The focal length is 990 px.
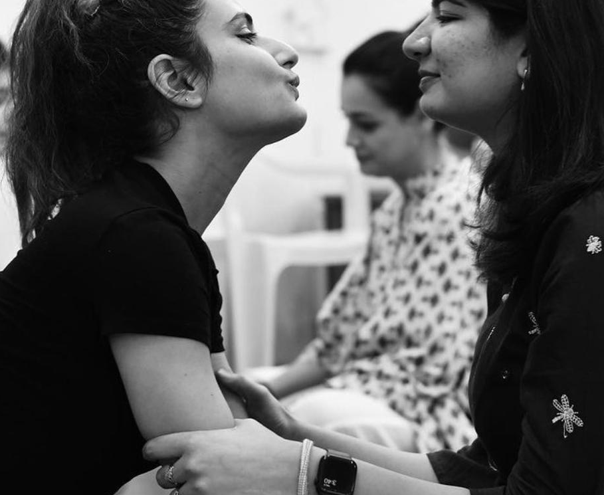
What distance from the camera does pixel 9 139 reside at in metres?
1.40

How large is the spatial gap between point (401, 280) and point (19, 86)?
4.51 ft

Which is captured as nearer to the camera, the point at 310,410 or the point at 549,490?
the point at 549,490

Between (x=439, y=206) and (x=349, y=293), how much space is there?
376mm

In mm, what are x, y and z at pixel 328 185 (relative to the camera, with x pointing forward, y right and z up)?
(4886, 131, 305)

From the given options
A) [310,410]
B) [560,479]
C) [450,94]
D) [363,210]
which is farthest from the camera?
[363,210]

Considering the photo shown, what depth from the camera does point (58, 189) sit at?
1.30m

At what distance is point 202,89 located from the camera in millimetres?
1311

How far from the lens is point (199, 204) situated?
1.33 m

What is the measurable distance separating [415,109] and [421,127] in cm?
5

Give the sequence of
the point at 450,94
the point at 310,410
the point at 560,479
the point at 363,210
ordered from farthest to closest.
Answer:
the point at 363,210, the point at 310,410, the point at 450,94, the point at 560,479

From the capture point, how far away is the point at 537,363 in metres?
1.13

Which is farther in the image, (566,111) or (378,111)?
(378,111)

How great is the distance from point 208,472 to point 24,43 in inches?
25.0

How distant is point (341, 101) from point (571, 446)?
71.2 inches

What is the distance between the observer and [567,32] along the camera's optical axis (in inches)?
47.0

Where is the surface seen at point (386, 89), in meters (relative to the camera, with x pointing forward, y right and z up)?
(2.68, 0.23, 0.43)

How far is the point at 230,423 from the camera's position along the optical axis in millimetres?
1164

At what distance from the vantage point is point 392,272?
2.61m

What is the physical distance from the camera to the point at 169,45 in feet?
4.31

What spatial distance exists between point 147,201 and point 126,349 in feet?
0.63

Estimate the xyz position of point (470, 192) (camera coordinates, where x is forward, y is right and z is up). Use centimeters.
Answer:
(242, 41, 13)

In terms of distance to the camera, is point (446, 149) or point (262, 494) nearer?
point (262, 494)
